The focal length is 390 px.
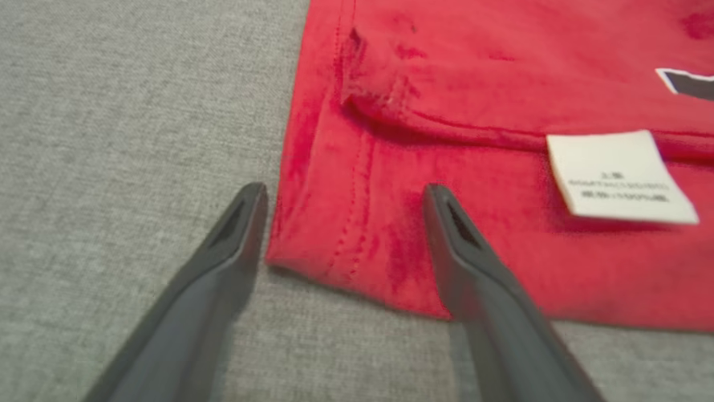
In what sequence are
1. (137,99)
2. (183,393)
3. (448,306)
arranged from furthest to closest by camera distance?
(137,99), (448,306), (183,393)

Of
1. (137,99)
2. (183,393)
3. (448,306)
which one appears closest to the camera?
(183,393)

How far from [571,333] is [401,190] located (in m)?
0.052

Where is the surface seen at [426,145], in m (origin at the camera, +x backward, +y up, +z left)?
(-0.112, 0.016, -0.020)

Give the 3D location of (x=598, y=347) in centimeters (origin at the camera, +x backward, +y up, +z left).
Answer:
(-9.3, -3.4, -5.5)

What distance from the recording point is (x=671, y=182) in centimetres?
10.3

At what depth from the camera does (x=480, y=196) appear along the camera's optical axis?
0.346ft

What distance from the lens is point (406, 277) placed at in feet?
0.301

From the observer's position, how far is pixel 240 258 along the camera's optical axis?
7.9cm

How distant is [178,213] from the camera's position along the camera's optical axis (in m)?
0.092

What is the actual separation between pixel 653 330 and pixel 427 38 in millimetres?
111

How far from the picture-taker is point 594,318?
0.313 feet

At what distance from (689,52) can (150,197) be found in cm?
21.7

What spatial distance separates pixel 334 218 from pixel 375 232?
0.010 meters

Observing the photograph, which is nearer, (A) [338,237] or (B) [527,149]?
(A) [338,237]

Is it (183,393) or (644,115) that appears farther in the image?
(644,115)

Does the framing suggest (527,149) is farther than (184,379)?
Yes

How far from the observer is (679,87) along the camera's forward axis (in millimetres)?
146

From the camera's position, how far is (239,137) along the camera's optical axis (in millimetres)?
107

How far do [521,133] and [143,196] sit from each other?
0.339 feet

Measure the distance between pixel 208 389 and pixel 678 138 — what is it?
140mm

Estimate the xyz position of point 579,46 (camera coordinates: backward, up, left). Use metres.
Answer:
(-0.153, 0.061, -0.088)

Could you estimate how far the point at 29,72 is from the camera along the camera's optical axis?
10.8 centimetres
